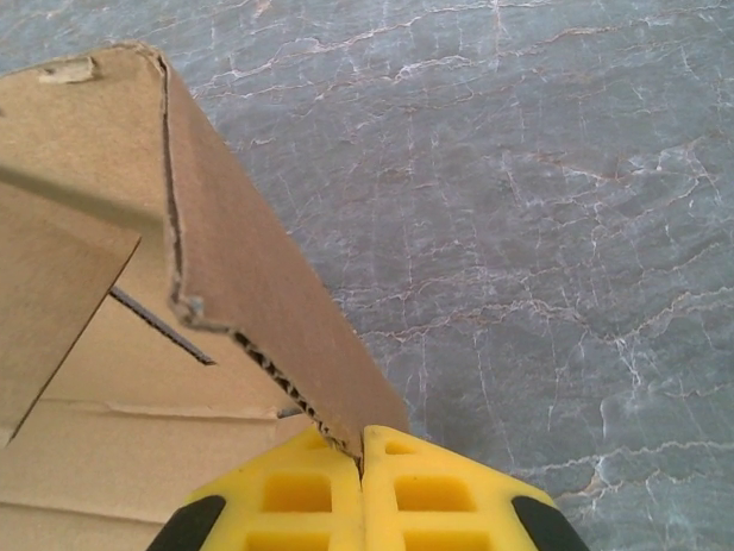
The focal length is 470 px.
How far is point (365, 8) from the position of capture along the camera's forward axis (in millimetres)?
292

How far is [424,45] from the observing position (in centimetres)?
26.4

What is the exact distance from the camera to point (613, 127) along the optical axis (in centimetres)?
20.8

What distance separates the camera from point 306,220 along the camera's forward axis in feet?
0.794

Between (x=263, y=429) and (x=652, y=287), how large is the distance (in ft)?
0.553

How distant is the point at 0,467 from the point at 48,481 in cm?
3.3

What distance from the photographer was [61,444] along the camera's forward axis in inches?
8.95

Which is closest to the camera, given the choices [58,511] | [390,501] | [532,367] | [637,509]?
[390,501]

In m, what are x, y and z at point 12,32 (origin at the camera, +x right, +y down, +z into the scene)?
(-0.335, -0.230, 0.435)

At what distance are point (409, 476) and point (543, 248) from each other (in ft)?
0.492

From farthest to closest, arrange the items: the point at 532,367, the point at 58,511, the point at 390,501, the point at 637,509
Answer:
1. the point at 58,511
2. the point at 532,367
3. the point at 637,509
4. the point at 390,501

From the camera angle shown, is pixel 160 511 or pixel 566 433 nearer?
pixel 566 433

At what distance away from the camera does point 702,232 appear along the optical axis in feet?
0.590

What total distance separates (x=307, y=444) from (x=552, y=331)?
0.133 meters

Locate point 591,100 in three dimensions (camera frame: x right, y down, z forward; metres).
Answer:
(0.106, -0.083, 0.217)

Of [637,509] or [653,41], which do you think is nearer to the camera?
[637,509]

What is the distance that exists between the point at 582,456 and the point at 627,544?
0.093 ft

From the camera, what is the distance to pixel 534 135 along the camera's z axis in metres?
0.220

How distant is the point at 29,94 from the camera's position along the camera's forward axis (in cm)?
7.7

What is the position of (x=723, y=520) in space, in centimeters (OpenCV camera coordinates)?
(11.2, 7.7, 14.6)

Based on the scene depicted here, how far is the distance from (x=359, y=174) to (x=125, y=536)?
0.655 ft

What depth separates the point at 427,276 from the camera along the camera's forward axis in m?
0.209

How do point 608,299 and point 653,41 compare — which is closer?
point 608,299
